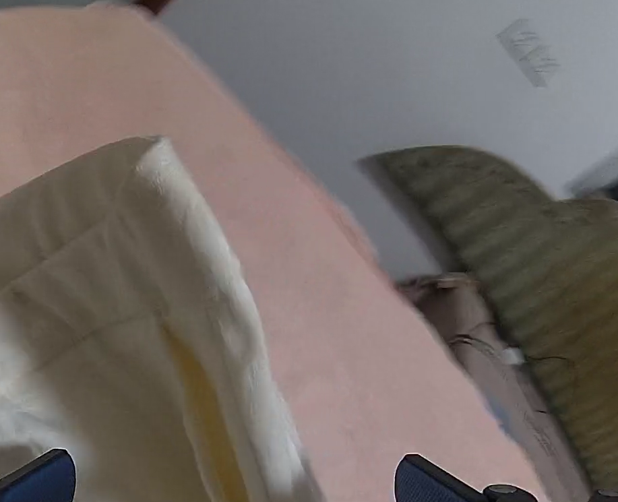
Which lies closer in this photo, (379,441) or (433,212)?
(379,441)

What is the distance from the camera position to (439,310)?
1260 mm

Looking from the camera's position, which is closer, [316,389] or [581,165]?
[316,389]

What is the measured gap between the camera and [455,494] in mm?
99

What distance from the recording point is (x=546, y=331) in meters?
1.406

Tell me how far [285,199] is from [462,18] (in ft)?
3.302

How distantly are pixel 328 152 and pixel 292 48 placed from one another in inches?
12.32

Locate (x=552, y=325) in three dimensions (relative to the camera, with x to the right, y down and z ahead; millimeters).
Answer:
(750, 196, 1393)

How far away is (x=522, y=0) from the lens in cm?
114.8

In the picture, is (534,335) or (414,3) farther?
(534,335)

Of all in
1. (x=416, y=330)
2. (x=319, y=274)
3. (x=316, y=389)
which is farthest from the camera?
(x=416, y=330)

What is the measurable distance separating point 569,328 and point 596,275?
18.6 centimetres

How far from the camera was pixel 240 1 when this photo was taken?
4.189ft

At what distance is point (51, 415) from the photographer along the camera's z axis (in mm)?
163

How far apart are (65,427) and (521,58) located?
138.1 cm

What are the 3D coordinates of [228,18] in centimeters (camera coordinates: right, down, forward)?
(-20.3, -66.8, 130.1)

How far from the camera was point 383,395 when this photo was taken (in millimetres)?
459

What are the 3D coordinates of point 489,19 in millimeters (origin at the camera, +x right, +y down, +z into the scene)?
(496, -634, 1186)

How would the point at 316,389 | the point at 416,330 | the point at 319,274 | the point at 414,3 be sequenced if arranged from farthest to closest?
the point at 414,3
the point at 416,330
the point at 319,274
the point at 316,389

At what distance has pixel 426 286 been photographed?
133.1 centimetres

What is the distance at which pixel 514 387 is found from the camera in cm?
117.9

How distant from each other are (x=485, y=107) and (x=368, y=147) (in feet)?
1.146

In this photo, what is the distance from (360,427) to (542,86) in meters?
1.189
